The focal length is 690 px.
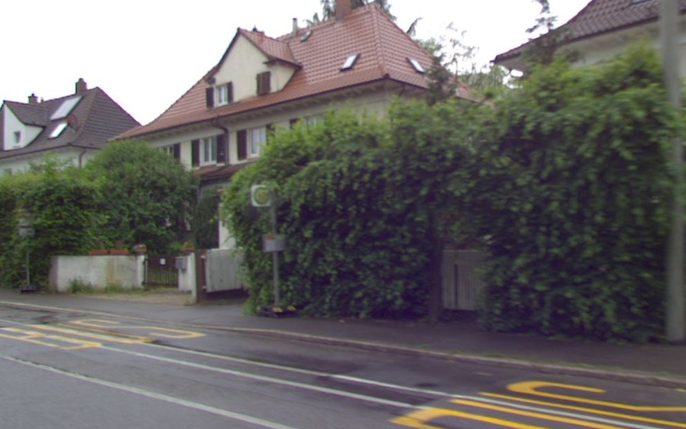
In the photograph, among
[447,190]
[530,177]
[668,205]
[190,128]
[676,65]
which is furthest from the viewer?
[190,128]

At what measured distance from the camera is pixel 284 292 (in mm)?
13768

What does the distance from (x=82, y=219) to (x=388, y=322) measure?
1345cm

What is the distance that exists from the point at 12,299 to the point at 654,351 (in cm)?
1869

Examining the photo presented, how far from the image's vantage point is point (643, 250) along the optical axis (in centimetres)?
900

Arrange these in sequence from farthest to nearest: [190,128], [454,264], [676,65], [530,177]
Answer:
[190,128]
[454,264]
[530,177]
[676,65]

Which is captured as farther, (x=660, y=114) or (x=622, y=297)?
(x=622, y=297)

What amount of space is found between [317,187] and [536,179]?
14.1 feet

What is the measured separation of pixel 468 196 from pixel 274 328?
401 centimetres

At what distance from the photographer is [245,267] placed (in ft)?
47.6

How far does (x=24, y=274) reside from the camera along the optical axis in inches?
879

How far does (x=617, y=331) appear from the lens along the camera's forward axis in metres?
9.17

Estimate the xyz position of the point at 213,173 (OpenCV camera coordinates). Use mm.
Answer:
(-5736, -1764, 31661)

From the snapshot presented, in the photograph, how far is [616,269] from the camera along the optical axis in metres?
9.16

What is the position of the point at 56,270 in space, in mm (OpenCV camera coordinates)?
(-8808, 1695, 22009)

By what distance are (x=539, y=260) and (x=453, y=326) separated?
2.10m

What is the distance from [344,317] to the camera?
12813 mm

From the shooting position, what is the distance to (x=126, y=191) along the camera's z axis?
2850cm

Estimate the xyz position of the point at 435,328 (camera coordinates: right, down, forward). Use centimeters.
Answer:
(155, 184, 1141)

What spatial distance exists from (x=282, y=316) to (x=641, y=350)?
6806 millimetres

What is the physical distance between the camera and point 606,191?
891cm

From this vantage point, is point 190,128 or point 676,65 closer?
point 676,65

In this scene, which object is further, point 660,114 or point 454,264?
point 454,264
